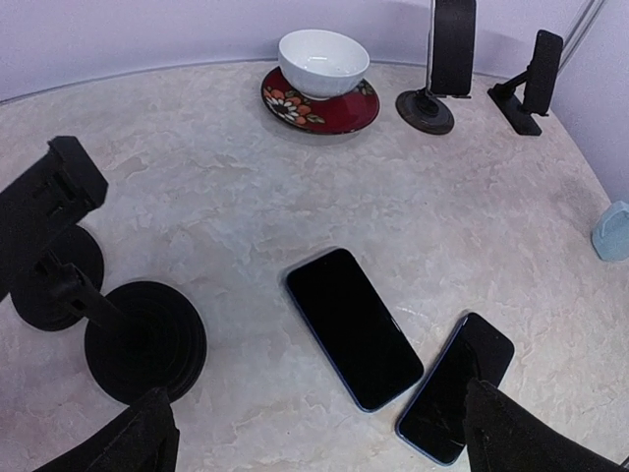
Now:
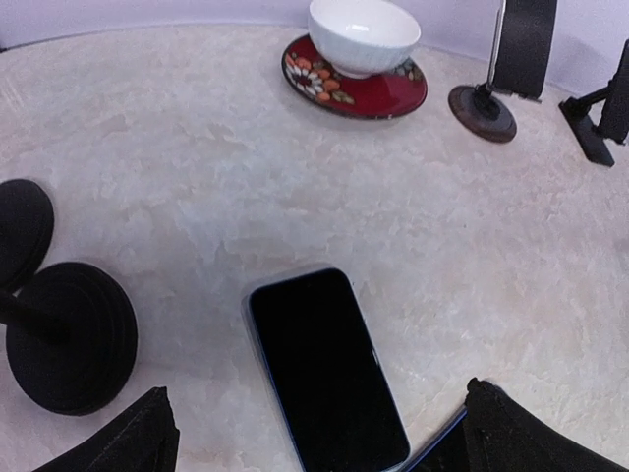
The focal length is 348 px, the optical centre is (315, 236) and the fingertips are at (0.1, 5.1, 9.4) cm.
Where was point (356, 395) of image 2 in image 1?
[377, 334]
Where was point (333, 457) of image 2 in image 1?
[372, 384]
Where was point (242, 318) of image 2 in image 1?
[282, 297]
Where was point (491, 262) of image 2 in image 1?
[451, 226]
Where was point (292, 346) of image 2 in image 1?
[324, 308]
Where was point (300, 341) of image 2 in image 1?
[329, 303]
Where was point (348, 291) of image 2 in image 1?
[354, 263]
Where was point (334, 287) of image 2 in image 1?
[344, 261]
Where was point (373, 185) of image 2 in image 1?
[353, 184]
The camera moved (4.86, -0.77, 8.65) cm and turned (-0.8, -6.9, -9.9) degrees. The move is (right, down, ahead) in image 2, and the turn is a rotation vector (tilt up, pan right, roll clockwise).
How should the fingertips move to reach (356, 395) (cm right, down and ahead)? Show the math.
In image 1: (377, 334)
Lens distortion: too large to triangulate
Depth ≈ 20.9 cm
Right of the camera ≈ 2.6 cm
Down from the camera ≈ 10.3 cm
Offset = (right, down, depth) - fingertips = (2.6, 10.3, 20.9) - (0.1, 5.1, 9.4) = (2.5, 5.2, 11.5) cm
Would the fingertips close on that exact spot? no
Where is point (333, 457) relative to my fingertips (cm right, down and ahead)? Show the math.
In image 1: (372, 384)
Lens distortion: too large to triangulate
Depth ≈ 19.0 cm
Right of the camera ≈ 1.2 cm
Down from the camera ≈ 14.1 cm
Offset = (right, down, depth) - fingertips = (1.2, 14.1, 19.0) - (0.1, 5.1, 9.4) = (1.1, 9.0, 9.6) cm
Would the fingertips close on that exact spot? no
